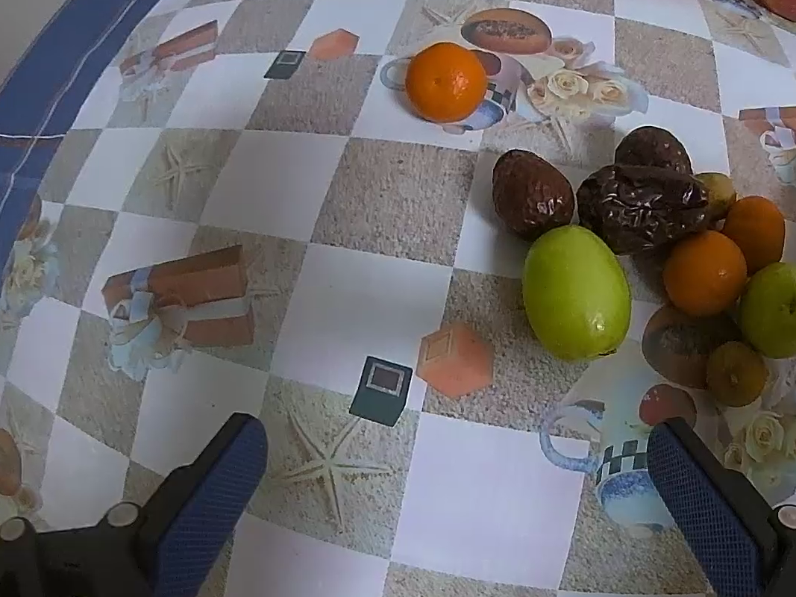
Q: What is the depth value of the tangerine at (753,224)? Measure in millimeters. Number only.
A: 164
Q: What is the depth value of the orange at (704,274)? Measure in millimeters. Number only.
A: 157
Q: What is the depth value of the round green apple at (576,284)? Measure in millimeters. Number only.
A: 152
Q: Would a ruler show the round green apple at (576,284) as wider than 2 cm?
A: yes
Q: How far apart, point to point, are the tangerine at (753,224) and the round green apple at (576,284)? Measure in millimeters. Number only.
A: 91
